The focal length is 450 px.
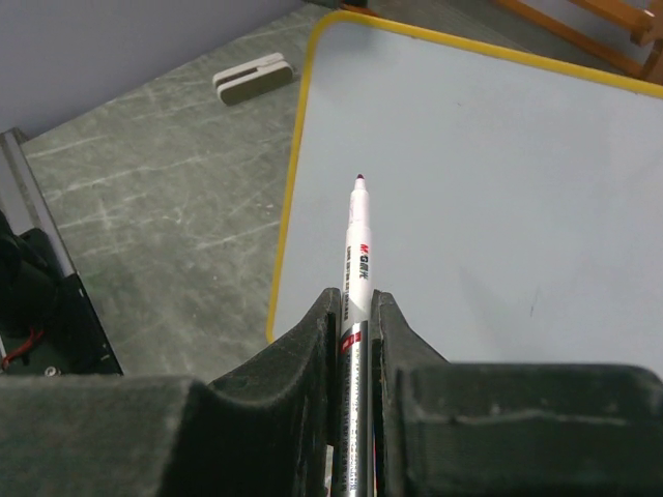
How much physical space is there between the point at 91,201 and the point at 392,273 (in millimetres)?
423

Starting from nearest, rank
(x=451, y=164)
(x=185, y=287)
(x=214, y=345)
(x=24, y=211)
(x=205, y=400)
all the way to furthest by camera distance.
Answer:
1. (x=205, y=400)
2. (x=451, y=164)
3. (x=214, y=345)
4. (x=185, y=287)
5. (x=24, y=211)

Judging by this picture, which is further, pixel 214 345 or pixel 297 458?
pixel 214 345

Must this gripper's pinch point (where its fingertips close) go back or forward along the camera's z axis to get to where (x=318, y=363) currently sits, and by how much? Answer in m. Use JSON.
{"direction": "back", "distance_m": 0.053}

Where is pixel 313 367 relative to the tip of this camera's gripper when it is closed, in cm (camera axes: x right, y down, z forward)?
(-1.3, 0.5, -5.9)

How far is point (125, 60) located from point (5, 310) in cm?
39.4

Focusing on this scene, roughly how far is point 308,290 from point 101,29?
497 mm

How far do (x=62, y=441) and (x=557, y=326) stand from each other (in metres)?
0.294

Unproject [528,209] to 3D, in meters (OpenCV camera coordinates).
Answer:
(0.118, -0.023, 0.258)

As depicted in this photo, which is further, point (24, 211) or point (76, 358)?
point (24, 211)

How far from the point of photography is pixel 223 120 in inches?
24.13

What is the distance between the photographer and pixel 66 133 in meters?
0.645

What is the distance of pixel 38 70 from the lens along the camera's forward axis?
0.615m

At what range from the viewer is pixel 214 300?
1.557 feet

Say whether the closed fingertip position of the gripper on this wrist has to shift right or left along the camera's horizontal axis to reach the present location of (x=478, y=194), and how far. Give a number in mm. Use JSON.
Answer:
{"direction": "right", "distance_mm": 81}

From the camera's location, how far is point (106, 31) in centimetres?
62.2

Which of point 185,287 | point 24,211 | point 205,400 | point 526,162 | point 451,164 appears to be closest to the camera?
point 205,400

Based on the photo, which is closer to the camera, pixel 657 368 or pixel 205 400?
pixel 205 400

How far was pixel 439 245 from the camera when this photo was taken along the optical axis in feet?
0.968

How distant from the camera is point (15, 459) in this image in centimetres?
3.5

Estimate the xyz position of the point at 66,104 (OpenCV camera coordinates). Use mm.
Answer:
(-367, -202, 662)

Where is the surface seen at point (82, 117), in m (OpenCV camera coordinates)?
(-0.343, -0.182, 0.656)

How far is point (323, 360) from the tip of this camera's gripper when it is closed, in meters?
0.048

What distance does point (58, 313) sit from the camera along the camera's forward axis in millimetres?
484

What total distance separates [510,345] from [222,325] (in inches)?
11.06

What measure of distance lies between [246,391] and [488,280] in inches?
9.54

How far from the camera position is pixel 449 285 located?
0.302 metres
